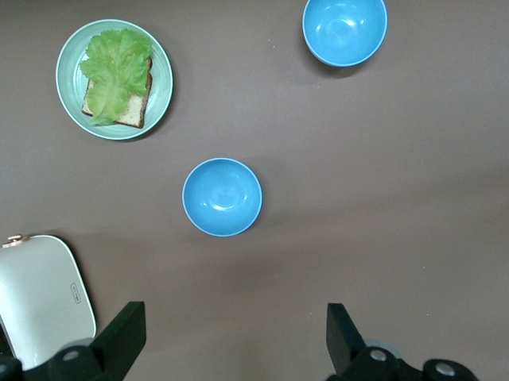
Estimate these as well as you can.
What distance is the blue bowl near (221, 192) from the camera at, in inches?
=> Approximately 22.3 in.
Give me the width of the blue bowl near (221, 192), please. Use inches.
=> 5.4 in
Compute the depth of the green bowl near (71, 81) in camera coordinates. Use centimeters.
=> Around 54.6 cm.
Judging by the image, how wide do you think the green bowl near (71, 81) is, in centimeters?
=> Close to 20.4 cm.
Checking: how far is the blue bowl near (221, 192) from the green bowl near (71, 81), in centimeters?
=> The distance is about 33.3 cm.
